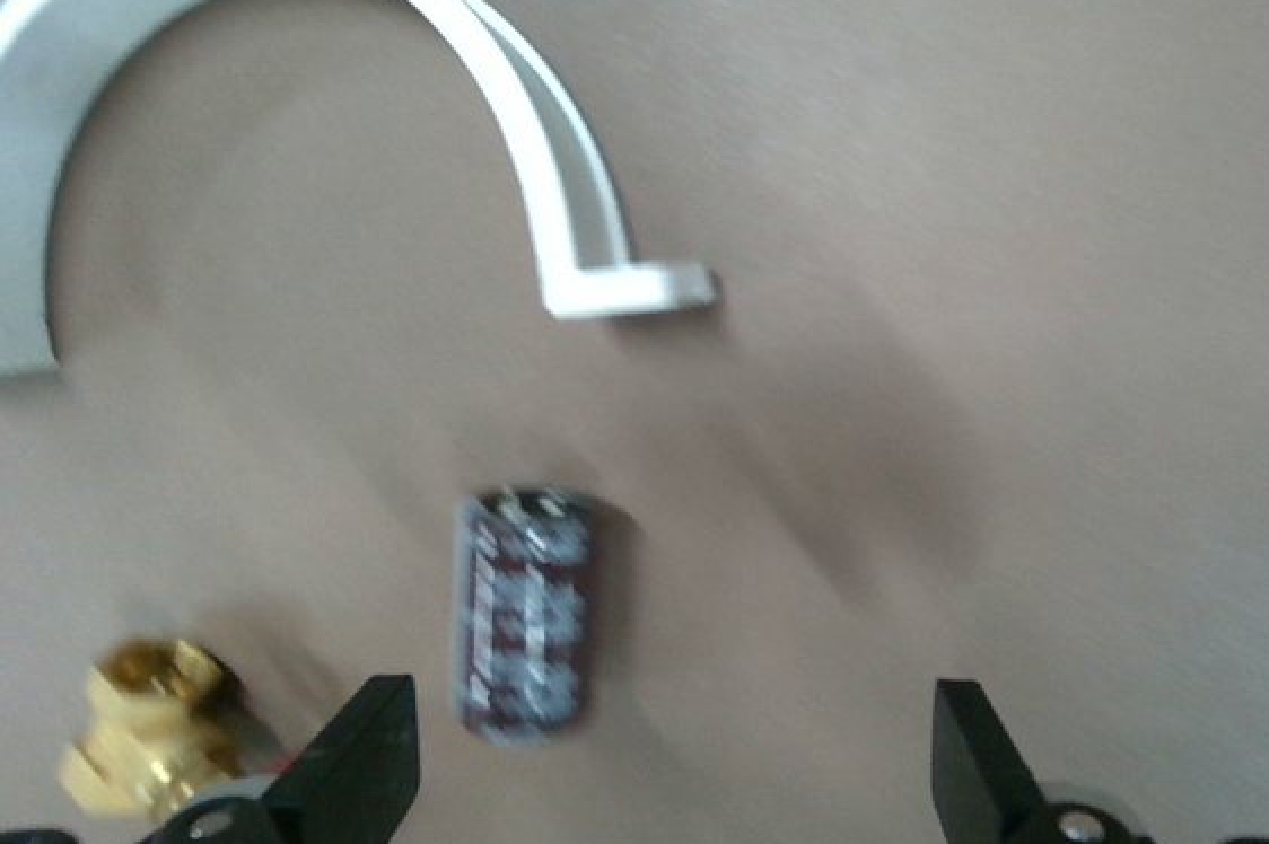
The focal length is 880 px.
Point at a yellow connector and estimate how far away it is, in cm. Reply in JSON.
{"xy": [147, 716], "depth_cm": 20.4}
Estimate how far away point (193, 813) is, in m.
0.104
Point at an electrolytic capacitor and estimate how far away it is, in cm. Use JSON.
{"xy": [531, 610], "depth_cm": 17.2}
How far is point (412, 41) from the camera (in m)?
0.189
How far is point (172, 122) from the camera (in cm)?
20.5
